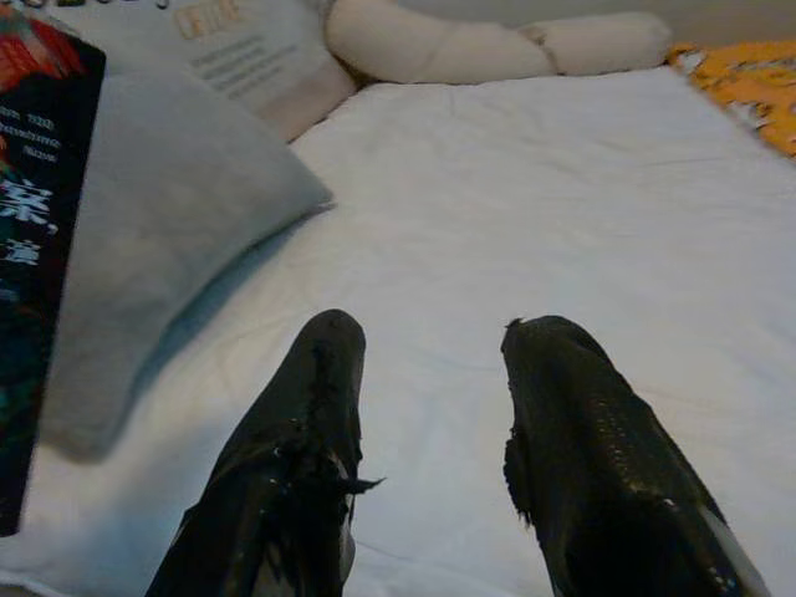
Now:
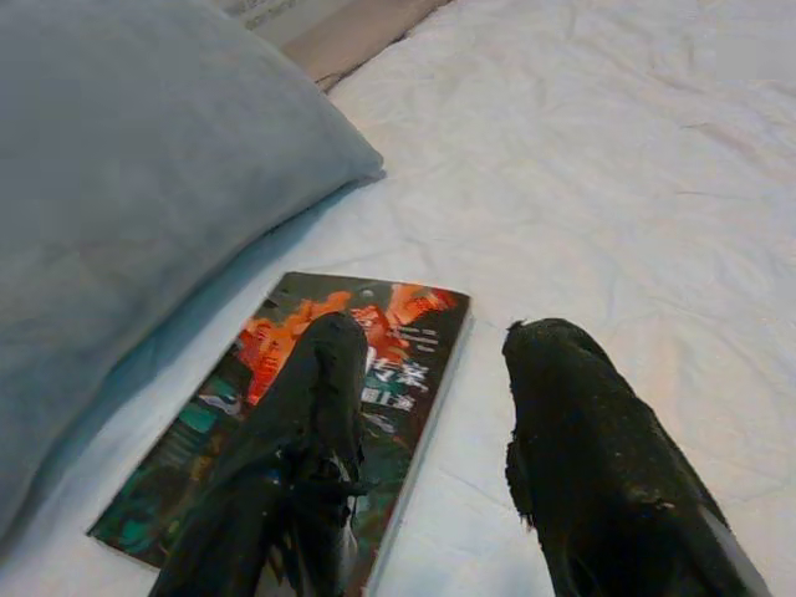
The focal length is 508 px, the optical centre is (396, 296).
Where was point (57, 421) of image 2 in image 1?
[139, 356]
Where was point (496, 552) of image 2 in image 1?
[462, 381]
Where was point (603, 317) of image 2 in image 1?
[505, 267]
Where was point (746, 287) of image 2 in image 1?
[587, 243]
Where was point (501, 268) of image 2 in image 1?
[434, 249]
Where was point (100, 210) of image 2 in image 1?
[164, 209]
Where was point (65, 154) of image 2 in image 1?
[139, 173]
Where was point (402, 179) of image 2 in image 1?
[350, 206]
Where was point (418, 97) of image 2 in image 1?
[348, 157]
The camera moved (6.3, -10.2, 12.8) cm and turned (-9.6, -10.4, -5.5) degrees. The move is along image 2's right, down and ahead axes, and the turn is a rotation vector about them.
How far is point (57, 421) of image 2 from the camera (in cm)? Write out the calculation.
In image 1: (139, 356)
Lens distortion: small
Without the rotation = (139, 356) rotated by (9.6, 10.4, 5.5) degrees = (246, 250)
Disparity in x = 246 − 57 = 189 px
Pixels from centre = 246 − 396 = -150 px
Depth = (focal length × move right − pixels from centre × move ahead) / disparity = (508 × 6.3 − (-150) × 12.8) / 189 = (3200.4 − (-1920)) / 189 = 5120.4 / 189 = 27.1 cm
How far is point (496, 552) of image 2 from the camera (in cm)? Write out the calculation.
In image 1: (462, 381)
Lens distortion: small
Without the rotation = (462, 381) rotated by (9.6, 10.4, 5.5) degrees = (553, 307)
Disparity in y = 307 − 552 = -245 px
Pixels from centre = 307 − 296 = 11 px
Depth = (focal length × move down − pixels from centre × move ahead) / disparity = (508 × (-10.2) − 11 × 12.8) / (-245) = (-5181.6 − 140.8) / (-245) = -5322.4 / (-245) = 21.7 cm
